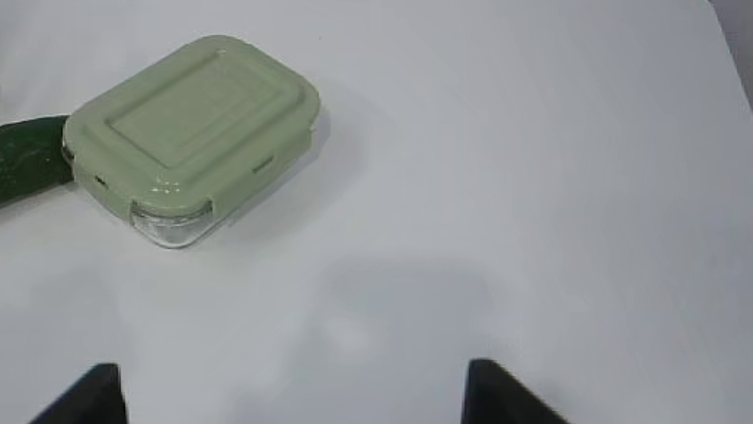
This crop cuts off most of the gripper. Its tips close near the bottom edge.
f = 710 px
quick check: the lunch box at <194, 134> left or right of the tool tip
A. right B. left
B
How far to go forward till I'm level with the lunch box at <194, 134>?
A. 17.8 centimetres B. 10.7 centimetres C. 29.4 centimetres
C
